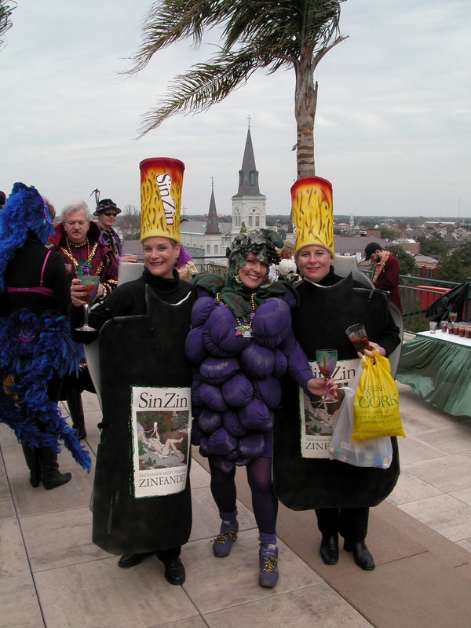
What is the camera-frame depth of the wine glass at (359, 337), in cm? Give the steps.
Edges: (349, 327), (363, 354)
True span parallel to the image plane ≈ 13.2 cm
Span in the image = √((363 - 349)² + (354 - 327)²) = 30 px
Focal length ≈ 620 px
Distance from the camera = focal length × true span / span in the image = 620 × 13.2 / 30 = 272.8 cm
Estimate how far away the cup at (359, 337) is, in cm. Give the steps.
Edges: (349, 326), (363, 354)
True span parallel to the image plane ≈ 13.2 cm
Span in the image = √((363 - 349)² + (354 - 326)²) = 31 px
Distance from the camera = focal length × true span / span in the image = 620 × 13.2 / 31 = 264.0 cm
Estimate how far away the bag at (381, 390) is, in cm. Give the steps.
Edges: (372, 350), (379, 438)
True span parallel to the image plane ≈ 38.4 cm
Span in the image = √((379 - 372)² + (438 - 350)²) = 88 px
Distance from the camera = focal length × true span / span in the image = 620 × 38.4 / 88 = 270.5 cm
